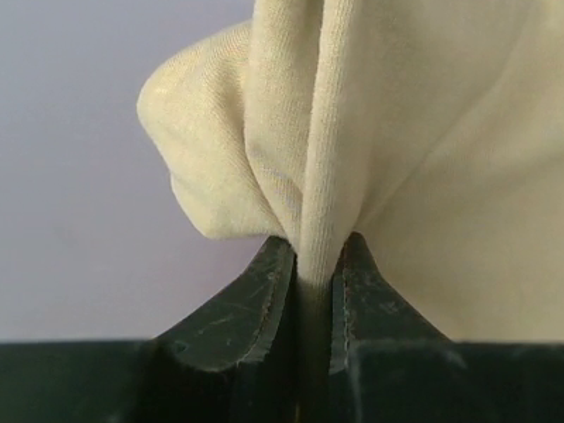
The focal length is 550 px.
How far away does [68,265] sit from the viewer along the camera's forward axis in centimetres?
33.3

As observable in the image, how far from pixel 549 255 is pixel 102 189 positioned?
26.3 cm

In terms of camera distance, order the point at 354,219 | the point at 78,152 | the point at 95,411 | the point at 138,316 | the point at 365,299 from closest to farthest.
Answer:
1. the point at 95,411
2. the point at 365,299
3. the point at 354,219
4. the point at 78,152
5. the point at 138,316

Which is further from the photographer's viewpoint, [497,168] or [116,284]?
[116,284]

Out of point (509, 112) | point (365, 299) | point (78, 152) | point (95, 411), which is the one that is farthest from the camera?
point (78, 152)

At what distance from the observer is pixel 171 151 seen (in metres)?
0.142

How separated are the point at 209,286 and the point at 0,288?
0.445 ft

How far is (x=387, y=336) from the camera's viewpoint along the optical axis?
78 mm

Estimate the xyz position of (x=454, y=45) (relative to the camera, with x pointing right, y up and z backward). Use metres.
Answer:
(0.045, 0.043, -0.137)

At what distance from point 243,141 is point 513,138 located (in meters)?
0.082

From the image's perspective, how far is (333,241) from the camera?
0.113 meters

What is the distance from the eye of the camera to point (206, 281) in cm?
40.2

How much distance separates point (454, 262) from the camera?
158 millimetres

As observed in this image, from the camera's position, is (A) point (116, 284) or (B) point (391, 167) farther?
(A) point (116, 284)

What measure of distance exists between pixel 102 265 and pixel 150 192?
5.4 cm

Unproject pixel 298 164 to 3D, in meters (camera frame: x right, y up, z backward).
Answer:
(0.004, 0.010, -0.117)

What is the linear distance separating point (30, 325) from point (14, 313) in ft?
0.036

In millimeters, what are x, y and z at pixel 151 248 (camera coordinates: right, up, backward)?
(-83, -24, -370)

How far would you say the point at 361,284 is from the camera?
0.101 metres

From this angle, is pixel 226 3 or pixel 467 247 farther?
pixel 226 3

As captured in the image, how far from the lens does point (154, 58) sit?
1.198ft

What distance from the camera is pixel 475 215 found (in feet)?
0.516
